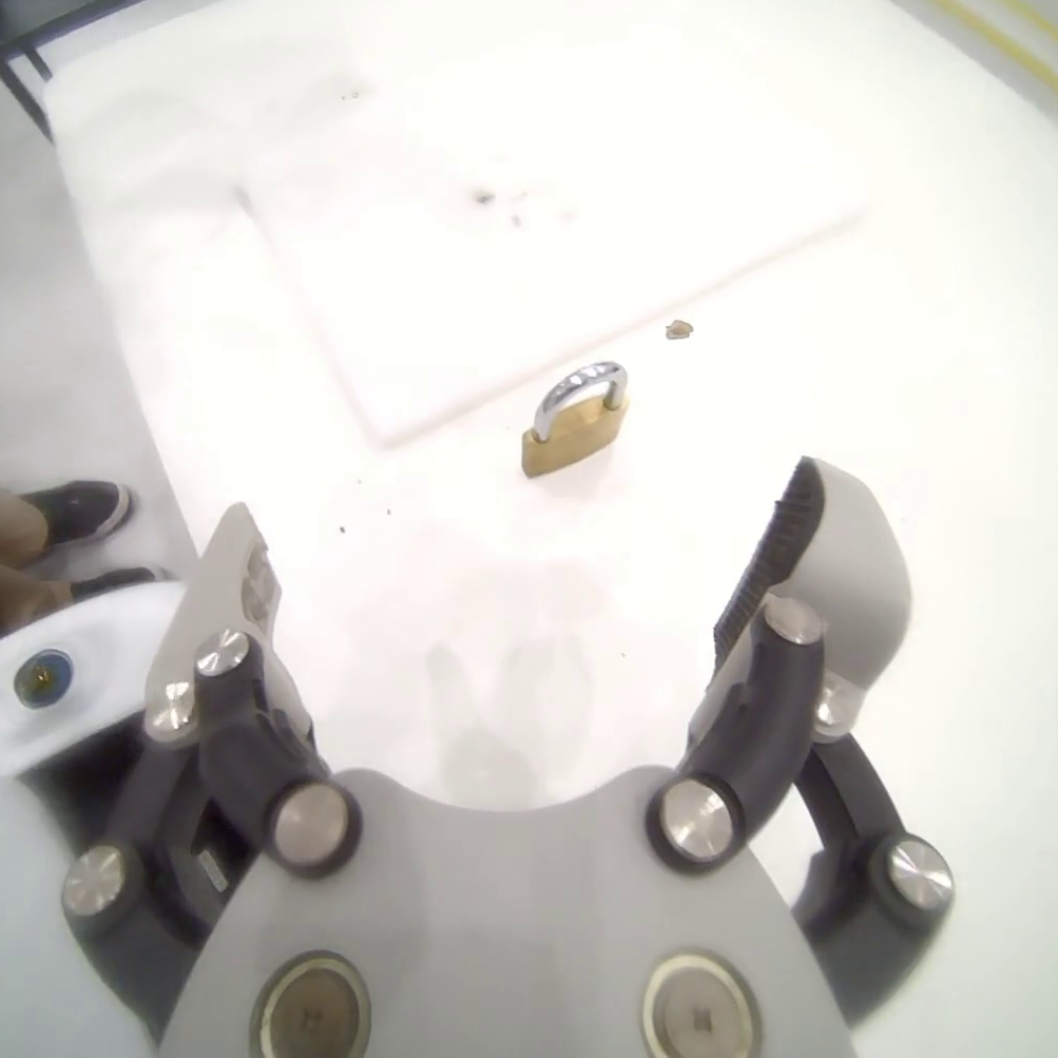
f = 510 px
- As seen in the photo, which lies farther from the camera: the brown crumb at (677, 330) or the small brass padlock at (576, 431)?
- It's the brown crumb.
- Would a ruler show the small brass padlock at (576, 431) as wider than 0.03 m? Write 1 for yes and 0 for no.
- 1
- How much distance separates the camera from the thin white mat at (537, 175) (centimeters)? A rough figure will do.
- The thin white mat at (537, 175) sits about 28 cm away.
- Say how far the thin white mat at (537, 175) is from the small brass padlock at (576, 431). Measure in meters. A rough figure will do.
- About 0.17 m.
